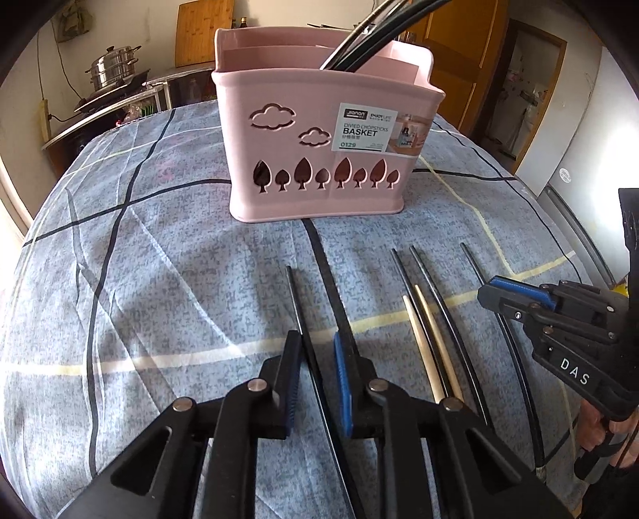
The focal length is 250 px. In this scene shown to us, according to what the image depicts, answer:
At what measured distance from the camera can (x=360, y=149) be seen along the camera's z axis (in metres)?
0.14

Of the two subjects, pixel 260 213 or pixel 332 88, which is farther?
pixel 260 213

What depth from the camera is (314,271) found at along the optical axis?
0.15 m

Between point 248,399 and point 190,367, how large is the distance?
58 mm

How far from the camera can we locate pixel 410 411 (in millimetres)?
63

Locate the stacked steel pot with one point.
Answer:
(114, 71)

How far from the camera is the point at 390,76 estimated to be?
13.1 cm

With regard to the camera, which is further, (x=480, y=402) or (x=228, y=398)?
(x=480, y=402)

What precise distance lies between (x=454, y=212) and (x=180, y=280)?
232 mm

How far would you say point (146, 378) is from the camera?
100 millimetres

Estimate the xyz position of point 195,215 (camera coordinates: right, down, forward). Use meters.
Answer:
(-0.093, -0.046, 0.170)

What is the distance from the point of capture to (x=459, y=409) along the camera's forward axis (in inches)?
2.36

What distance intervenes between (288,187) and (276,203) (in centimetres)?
1.6

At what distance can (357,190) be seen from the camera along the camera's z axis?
0.573 ft

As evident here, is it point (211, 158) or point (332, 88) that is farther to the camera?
point (211, 158)

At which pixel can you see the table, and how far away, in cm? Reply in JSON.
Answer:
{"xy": [159, 279], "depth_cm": 13.3}

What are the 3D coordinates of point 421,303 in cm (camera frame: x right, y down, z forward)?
(6.6, 1.8, 14.2)

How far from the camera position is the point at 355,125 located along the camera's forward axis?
5.03 inches

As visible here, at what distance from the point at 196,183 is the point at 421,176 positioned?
0.23 m
